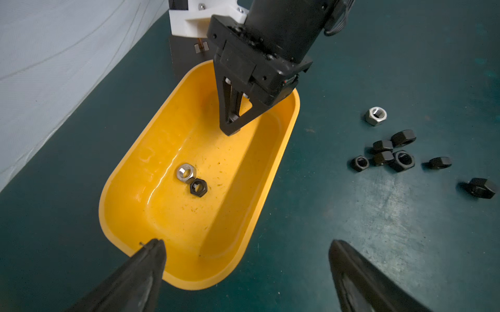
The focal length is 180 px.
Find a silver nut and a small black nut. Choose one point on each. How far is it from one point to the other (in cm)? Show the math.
Silver nut: at (375, 115), depth ~ 26.8 cm
Small black nut: at (384, 157), depth ~ 22.3 cm
Difference across the image ~ 6.3 cm
Depth difference = 26.8 - 22.3 = 4.5 cm
Distance = sqrt(difference across the image**2 + depth difference**2) = sqrt(6.3**2 + 4.5**2) = 7.7 cm
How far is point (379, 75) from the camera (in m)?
0.302
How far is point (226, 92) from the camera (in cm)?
16.6
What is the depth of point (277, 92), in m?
0.127
